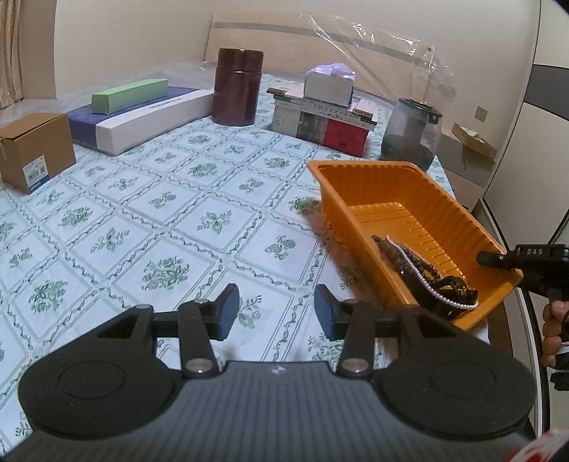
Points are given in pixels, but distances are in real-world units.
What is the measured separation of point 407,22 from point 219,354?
1.902 m

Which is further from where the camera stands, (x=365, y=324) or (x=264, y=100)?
(x=264, y=100)

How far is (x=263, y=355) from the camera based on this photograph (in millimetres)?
194

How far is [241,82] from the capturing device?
546mm

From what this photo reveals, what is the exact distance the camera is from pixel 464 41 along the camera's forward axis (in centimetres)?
105.3

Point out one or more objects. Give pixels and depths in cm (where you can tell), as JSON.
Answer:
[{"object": "dark bead bracelet", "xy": [415, 263]}, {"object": "silver chain", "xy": [423, 280]}, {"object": "tissue box", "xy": [328, 85], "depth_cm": 47.7}, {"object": "cardboard box", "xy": [35, 149]}, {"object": "orange plastic tray", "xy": [362, 164], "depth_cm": 35.9}, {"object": "maroon canister", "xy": [238, 91], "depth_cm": 55.6}]

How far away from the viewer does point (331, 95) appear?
488 mm

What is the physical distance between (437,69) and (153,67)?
5.784ft

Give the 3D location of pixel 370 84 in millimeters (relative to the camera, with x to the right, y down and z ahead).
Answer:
(579, -877, 1408)

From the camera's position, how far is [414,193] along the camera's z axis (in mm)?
391

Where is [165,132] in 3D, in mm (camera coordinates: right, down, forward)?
(-245, -204, 522)

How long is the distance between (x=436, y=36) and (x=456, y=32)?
15.8 cm

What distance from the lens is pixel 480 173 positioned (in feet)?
3.957

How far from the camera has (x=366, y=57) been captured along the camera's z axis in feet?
4.393

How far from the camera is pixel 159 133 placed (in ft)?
1.655

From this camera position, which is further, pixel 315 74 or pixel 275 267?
pixel 315 74

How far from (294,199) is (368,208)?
11.5 cm

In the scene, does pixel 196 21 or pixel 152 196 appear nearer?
pixel 152 196
